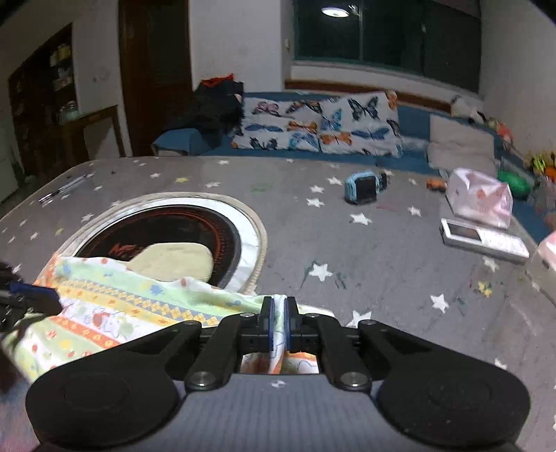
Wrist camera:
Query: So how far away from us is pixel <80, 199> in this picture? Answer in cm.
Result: 41.8 cm
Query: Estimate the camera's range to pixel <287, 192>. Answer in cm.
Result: 39.8 cm
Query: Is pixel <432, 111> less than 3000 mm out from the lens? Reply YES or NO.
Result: YES
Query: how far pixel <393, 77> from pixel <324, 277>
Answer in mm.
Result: 2521 mm
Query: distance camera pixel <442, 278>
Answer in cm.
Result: 23.8 cm
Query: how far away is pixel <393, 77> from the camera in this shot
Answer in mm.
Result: 1911 mm
